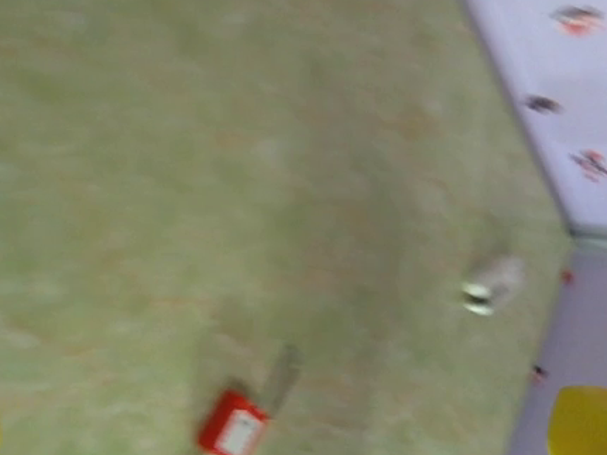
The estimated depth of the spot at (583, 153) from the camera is 0.803 metres.
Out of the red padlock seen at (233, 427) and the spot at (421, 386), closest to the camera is the red padlock seen at (233, 427).
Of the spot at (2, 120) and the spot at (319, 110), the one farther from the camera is the spot at (319, 110).
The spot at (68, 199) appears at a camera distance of 0.322 metres.
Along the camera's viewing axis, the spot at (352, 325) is 0.534 metres out.
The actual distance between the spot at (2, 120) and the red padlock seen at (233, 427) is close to 0.263 metres.
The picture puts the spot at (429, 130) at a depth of 0.600 metres.
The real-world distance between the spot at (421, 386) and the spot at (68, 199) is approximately 0.459 metres.
